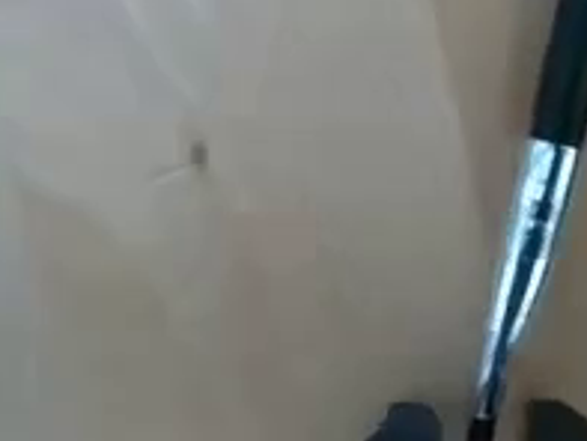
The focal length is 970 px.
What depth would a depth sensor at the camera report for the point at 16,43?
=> About 10.7 cm.
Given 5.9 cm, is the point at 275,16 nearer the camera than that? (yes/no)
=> No.
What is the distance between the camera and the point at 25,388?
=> About 11.4 cm.
